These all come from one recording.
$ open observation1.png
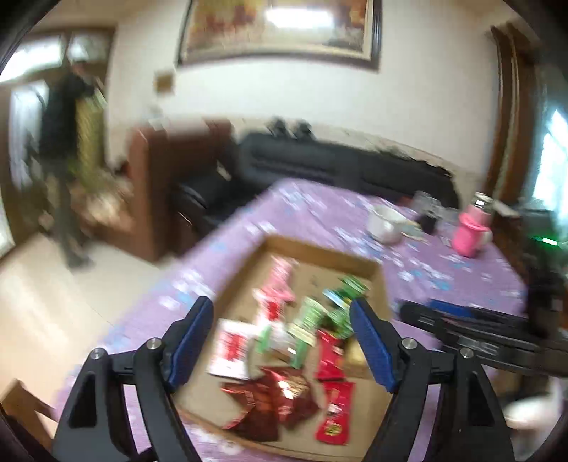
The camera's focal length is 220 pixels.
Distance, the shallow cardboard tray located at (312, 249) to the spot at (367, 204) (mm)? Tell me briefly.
Around 390 millimetres.
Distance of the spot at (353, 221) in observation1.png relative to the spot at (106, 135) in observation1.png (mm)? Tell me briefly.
It's about 3279 millimetres.
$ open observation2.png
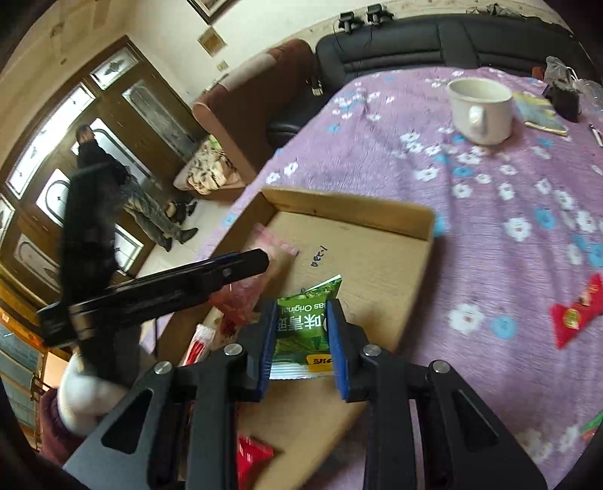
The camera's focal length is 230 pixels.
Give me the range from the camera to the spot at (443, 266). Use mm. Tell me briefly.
I'd say 152 millimetres.
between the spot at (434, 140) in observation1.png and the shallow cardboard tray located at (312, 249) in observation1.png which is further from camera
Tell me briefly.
The spot at (434, 140) in observation1.png is more distant.
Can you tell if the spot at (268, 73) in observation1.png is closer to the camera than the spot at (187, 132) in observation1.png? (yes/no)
no
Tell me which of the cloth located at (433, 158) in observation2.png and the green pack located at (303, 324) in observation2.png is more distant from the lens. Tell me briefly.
It would be the cloth.
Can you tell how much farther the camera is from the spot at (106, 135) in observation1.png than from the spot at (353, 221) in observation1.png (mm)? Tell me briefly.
About 1476 millimetres further away.
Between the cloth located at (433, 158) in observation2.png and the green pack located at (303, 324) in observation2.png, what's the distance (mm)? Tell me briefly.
It comes to 222 millimetres.
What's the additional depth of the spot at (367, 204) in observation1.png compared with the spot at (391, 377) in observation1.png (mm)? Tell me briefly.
Close to 592 millimetres.
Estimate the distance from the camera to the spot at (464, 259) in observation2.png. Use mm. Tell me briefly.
Roughly 145 millimetres from the viewpoint.
